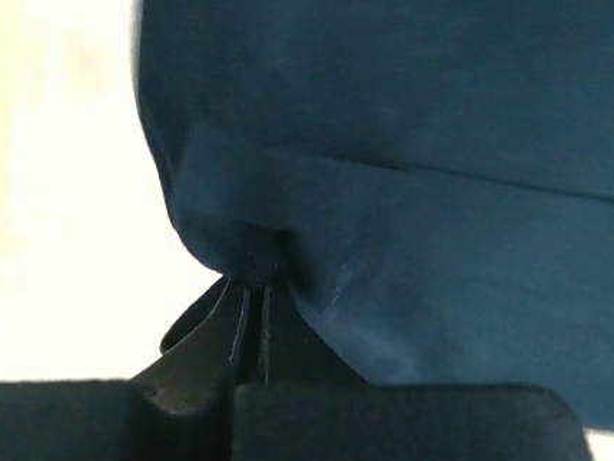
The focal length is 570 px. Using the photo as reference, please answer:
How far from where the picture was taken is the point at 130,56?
0.543 feet

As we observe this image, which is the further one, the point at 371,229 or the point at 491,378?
the point at 491,378

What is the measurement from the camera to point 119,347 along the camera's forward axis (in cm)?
22.1

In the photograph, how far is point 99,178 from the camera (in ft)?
0.607

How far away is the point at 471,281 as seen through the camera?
0.661ft

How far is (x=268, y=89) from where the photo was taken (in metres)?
0.170

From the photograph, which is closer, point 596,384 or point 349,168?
point 349,168

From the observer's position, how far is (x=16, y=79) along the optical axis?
0.554ft

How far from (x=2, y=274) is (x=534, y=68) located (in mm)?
195

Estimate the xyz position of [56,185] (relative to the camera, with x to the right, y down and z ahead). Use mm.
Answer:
(-85, -15, 186)

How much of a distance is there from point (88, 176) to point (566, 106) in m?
0.153

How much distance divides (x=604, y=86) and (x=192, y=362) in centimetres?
14.8

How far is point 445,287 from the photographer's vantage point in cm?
20.3

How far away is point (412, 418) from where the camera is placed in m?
0.033

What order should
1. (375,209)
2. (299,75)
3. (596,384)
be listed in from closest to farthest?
1. (299,75)
2. (375,209)
3. (596,384)

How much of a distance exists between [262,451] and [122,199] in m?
0.170

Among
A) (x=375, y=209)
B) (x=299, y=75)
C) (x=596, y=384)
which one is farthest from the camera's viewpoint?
(x=596, y=384)

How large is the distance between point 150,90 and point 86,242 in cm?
6.2

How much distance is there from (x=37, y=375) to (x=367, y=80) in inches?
6.95

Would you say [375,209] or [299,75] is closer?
[299,75]

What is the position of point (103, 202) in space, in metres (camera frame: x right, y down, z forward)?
(-0.069, -0.010, 0.190)

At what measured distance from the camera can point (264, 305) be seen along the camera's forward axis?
0.118 m

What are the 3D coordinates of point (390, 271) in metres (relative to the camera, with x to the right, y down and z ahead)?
(0.029, 0.014, 0.200)
